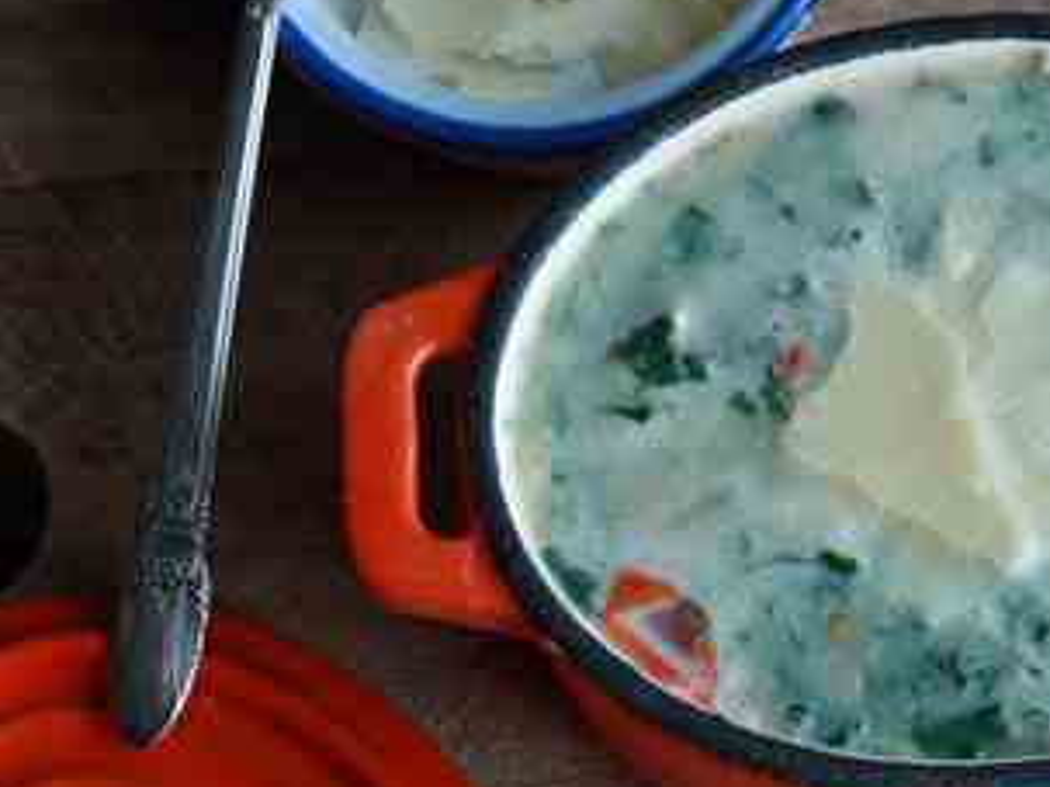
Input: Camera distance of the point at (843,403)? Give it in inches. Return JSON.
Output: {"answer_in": 19.1}
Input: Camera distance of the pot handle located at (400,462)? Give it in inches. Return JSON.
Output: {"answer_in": 19.1}
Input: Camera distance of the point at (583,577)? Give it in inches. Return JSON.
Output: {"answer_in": 19.1}
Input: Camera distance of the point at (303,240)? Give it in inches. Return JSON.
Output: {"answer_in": 21.6}
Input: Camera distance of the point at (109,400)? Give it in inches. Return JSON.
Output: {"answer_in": 21.5}
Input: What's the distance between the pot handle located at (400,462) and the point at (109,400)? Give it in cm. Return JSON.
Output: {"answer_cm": 7.5}
